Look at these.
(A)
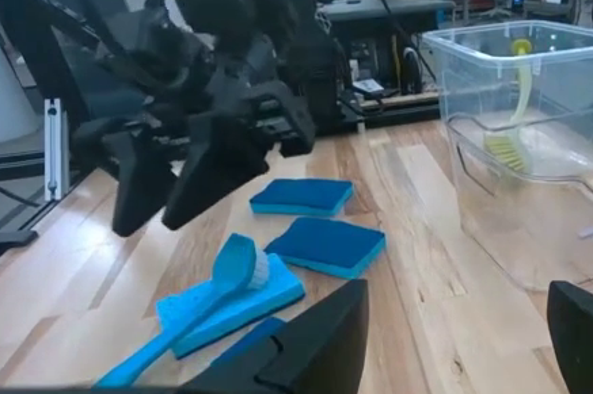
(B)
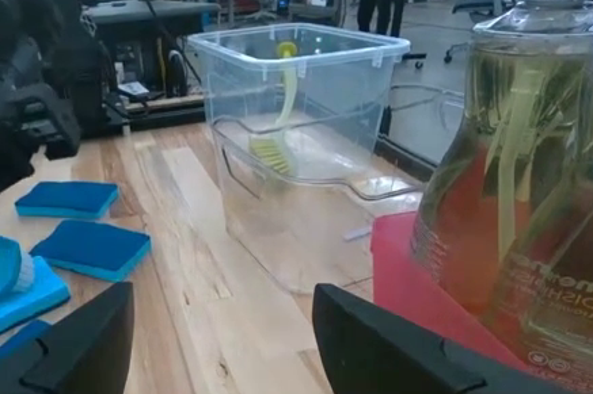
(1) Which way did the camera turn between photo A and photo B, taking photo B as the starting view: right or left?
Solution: left
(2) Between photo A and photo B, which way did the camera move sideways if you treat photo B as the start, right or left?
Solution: left
